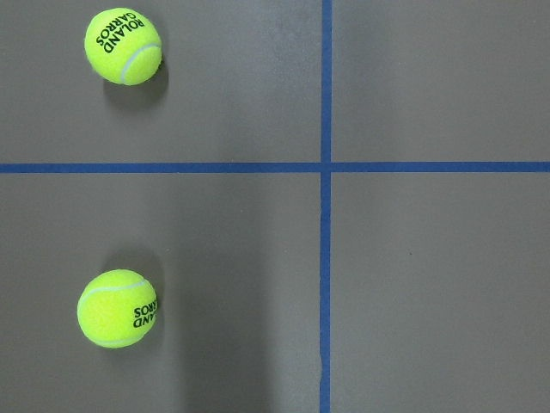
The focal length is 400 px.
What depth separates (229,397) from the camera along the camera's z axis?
387mm

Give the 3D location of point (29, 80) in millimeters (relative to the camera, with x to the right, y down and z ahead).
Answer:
(-262, -133, 421)

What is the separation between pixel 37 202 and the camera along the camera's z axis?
0.412m

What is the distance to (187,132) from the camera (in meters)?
0.406

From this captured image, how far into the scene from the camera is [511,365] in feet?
1.219

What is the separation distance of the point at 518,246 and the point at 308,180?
21.0 cm

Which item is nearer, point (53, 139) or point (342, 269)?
point (342, 269)

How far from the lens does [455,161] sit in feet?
1.266

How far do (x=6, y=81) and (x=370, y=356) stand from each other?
0.473 meters

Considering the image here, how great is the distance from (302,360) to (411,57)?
318 mm

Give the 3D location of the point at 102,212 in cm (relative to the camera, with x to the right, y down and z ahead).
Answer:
(-17.7, 0.7, 40.7)

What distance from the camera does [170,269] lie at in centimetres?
39.8

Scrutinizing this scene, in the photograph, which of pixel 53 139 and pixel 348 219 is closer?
pixel 348 219

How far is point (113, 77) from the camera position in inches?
14.60

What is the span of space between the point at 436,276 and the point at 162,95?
328mm

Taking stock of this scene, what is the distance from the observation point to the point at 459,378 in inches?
14.72

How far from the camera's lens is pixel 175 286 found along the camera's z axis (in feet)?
1.302

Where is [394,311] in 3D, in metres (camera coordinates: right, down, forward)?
(0.115, 0.103, 0.381)

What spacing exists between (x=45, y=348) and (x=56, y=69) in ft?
0.955

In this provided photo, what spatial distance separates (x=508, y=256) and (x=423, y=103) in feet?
0.552
